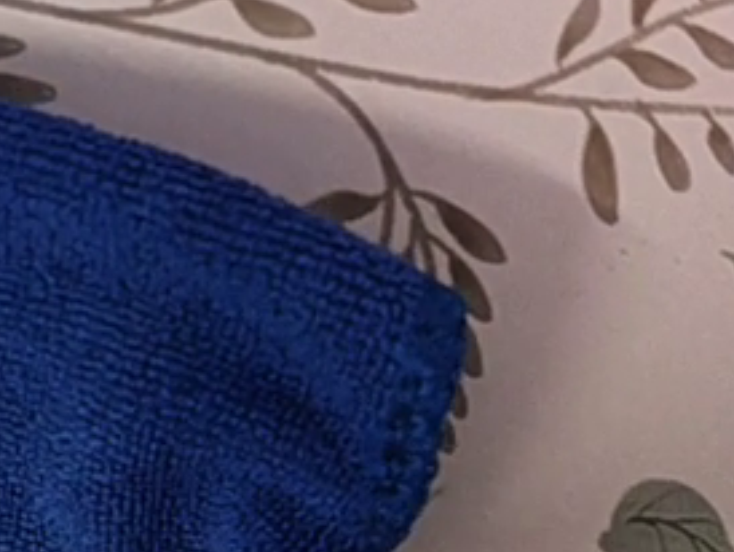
Prompt: How far into the scene is pixel column 365, row 138, counting from the camera? Tell me briefly.
Response: Depth: 0.091m.

Prompt: I'd like the distance from the camera to pixel column 4, row 87. Tell me briefly.
Response: Around 0.089m.

Prompt: If you stretched a string from pixel column 496, row 207 straight to pixel column 143, row 456, how long would it be? Tell me briefly.
Response: Roughly 0.044m.

Prompt: Could you estimate how far pixel column 496, row 207 is from the camera? Tell me briefly.
Response: Estimated at 0.092m.

Prompt: How far from the camera would you say pixel column 606, row 36 is? Tell me briefly.
Response: Approximately 0.089m.

Prompt: How far is pixel column 606, row 36 from pixel column 499, row 451? Tell me briefly.
Response: Close to 0.045m.

Prompt: What depth would a depth sensor at the camera report for pixel column 143, row 456? Tell me briefly.
Response: 0.090m.

Prompt: What's the depth to pixel column 499, row 451? Tell me briefly.
Response: 0.097m, roughly.

